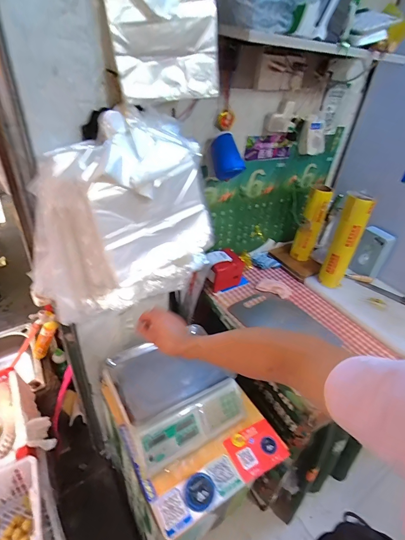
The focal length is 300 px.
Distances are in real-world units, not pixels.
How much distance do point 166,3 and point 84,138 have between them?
0.280 m

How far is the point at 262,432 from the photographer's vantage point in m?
0.906

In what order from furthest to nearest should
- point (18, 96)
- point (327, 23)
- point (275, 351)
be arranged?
point (327, 23)
point (18, 96)
point (275, 351)

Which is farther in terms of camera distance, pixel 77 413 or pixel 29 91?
pixel 77 413

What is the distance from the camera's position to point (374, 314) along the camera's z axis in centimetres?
113.1

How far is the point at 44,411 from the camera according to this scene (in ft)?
4.235

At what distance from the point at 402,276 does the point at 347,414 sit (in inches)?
43.78

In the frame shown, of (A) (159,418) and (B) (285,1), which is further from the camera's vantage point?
(A) (159,418)

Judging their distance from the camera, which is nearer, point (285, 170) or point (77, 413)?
point (285, 170)

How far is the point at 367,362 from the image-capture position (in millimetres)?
321

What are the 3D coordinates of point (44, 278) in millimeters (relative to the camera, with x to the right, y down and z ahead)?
(-358, 21, 694)

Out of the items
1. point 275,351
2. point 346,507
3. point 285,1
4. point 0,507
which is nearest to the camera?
point 275,351

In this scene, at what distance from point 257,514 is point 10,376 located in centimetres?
116.7

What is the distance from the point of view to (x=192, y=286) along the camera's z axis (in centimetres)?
119.7

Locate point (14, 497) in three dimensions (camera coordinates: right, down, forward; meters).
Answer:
(-0.593, 0.719, 0.956)

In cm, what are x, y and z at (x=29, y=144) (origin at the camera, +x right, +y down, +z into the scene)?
(-32.3, -23.4, 57.6)

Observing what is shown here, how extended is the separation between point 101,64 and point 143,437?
83.5 centimetres

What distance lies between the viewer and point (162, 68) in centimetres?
59.6

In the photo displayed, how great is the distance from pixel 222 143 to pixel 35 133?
19.65 inches

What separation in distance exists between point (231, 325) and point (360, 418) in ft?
2.572

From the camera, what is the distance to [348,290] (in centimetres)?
120.9

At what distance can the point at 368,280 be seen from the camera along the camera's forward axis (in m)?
1.256

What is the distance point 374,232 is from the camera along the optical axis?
119.4 centimetres
